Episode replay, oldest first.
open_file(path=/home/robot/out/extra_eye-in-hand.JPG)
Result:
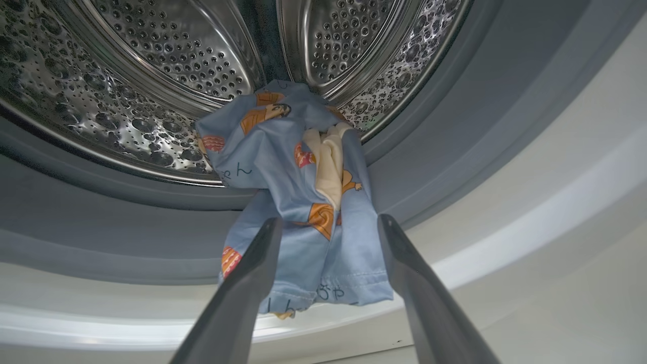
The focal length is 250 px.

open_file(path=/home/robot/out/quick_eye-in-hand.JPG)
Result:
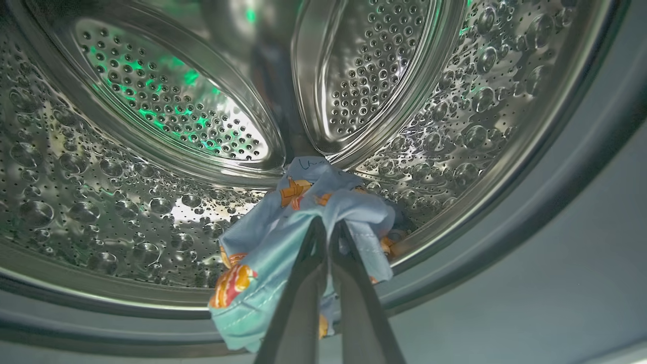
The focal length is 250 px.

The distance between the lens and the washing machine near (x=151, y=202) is 31.8 cm.
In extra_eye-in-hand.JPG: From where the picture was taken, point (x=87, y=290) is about 15.7 cm away.
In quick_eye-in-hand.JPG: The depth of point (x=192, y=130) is 37.3 cm.
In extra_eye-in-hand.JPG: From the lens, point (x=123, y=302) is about 16.7 cm away.
